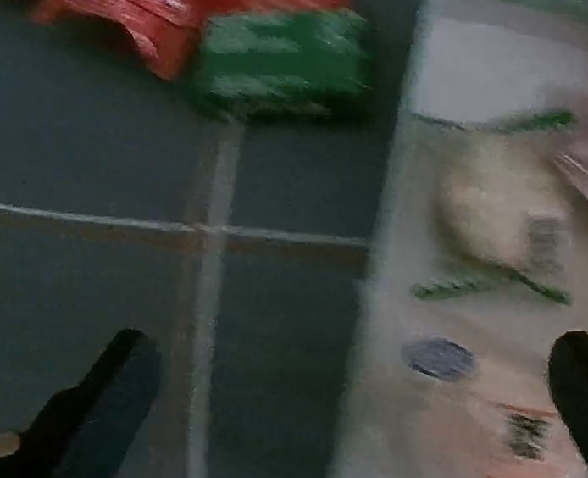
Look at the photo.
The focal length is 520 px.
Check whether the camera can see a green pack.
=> yes
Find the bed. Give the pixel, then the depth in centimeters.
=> no bed visible
